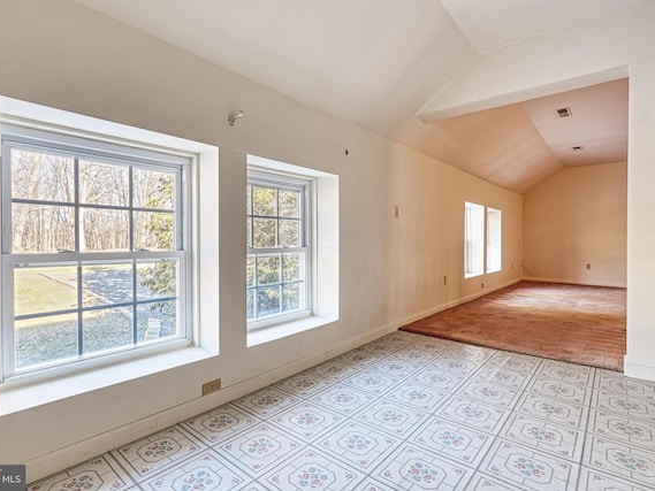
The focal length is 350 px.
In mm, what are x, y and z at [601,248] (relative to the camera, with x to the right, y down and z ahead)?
(6351, 78, 8413)

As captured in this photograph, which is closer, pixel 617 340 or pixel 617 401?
pixel 617 401

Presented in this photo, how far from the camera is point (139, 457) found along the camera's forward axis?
1764 mm

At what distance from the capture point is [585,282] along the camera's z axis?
28.2 feet

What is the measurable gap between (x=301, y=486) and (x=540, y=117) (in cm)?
598

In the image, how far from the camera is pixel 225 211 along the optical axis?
7.65 ft

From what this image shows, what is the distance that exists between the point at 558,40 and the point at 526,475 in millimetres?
3332

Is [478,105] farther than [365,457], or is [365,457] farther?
[478,105]

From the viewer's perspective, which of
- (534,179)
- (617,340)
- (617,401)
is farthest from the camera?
(534,179)

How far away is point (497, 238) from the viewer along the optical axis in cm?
787

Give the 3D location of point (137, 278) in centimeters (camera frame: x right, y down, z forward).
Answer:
(-121, 21, 219)

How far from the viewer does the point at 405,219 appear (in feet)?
14.0

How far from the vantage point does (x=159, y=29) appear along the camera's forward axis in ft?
6.23

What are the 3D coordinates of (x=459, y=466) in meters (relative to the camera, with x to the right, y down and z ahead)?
(0.64, 1.08, 1.74)

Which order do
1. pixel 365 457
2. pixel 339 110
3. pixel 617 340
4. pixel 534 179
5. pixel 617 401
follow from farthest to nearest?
pixel 534 179
pixel 617 340
pixel 339 110
pixel 617 401
pixel 365 457

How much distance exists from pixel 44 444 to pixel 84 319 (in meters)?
0.63

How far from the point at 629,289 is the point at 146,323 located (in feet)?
12.1

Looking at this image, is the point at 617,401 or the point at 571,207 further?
the point at 571,207

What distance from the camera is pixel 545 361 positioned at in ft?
10.6

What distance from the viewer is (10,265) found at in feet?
5.52

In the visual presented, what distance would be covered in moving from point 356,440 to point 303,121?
233 cm

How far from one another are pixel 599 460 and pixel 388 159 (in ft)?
9.96

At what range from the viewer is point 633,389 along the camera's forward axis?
264 centimetres
